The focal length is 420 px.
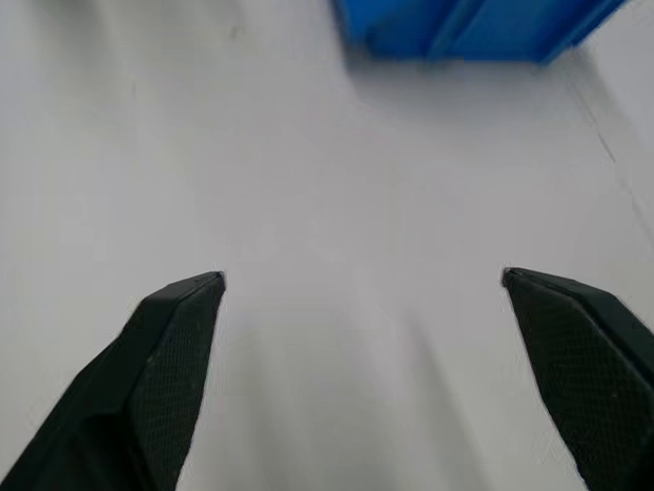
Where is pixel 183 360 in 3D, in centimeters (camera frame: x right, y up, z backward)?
(-2.6, -2.1, -7.4)

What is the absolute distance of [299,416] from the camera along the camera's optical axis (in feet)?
0.504

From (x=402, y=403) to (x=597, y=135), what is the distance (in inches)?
8.73

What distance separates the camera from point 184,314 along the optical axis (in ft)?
0.249

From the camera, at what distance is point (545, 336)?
0.084 metres

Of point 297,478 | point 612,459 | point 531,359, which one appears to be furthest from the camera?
point 297,478

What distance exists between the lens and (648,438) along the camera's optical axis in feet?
0.197

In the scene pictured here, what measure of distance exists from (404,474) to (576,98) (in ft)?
0.843

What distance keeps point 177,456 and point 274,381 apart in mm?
82

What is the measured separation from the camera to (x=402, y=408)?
6.82 inches

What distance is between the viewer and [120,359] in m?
0.063

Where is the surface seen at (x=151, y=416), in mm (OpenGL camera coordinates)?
(-27, -26, -62)

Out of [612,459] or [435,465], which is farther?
[435,465]

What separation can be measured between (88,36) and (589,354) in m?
0.236

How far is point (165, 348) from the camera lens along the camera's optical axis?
0.067 meters

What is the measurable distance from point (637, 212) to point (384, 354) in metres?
0.200

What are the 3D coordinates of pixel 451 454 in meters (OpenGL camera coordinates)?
(0.052, -0.088, -0.172)

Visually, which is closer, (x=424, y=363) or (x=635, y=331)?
(x=635, y=331)

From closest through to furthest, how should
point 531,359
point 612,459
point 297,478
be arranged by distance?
1. point 612,459
2. point 531,359
3. point 297,478

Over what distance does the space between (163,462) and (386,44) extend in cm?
22.3

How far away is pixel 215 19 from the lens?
219mm

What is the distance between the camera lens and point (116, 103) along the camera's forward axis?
0.190 meters

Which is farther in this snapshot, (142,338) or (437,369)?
(437,369)
